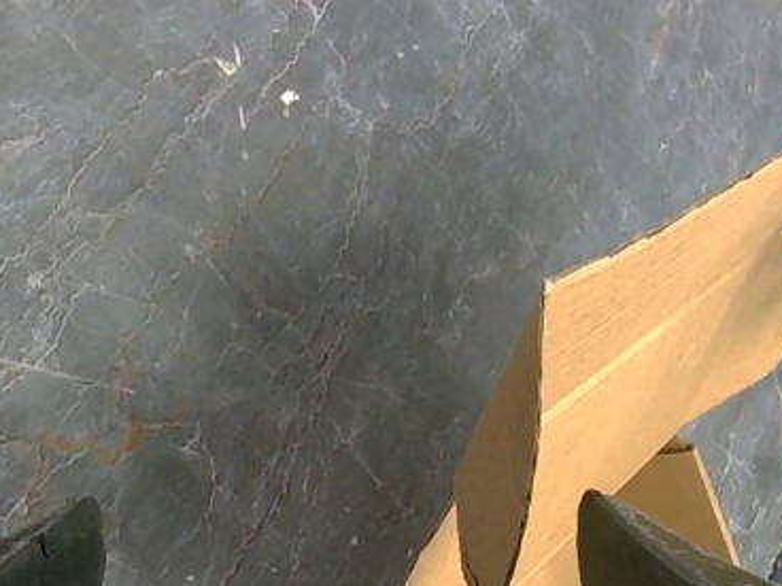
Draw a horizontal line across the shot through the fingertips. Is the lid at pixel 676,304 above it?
Yes.
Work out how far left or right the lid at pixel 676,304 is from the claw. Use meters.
Right 0.083 meters.
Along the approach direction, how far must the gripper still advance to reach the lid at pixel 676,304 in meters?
Approx. 0.069 meters.
